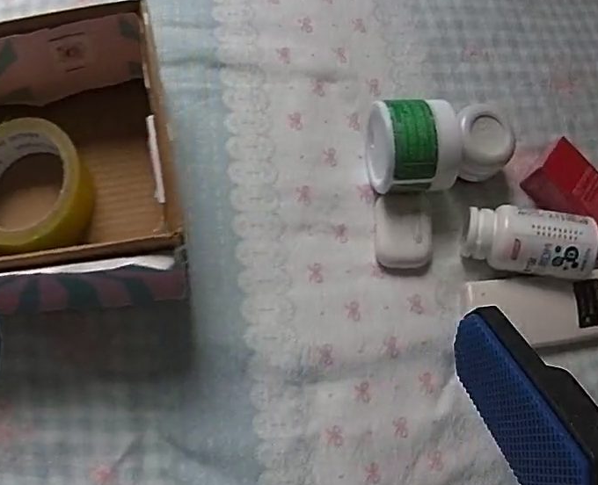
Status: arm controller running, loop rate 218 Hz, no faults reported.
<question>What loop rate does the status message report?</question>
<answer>218 Hz</answer>
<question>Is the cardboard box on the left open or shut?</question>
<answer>Open at the top</answer>
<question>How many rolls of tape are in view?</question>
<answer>One roll</answer>
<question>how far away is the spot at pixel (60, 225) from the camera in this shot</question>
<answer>357 mm</answer>
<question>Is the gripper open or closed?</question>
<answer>The gripper can't be clearly made out in this photo, so I can't tell whether it is open or closed.</answer>
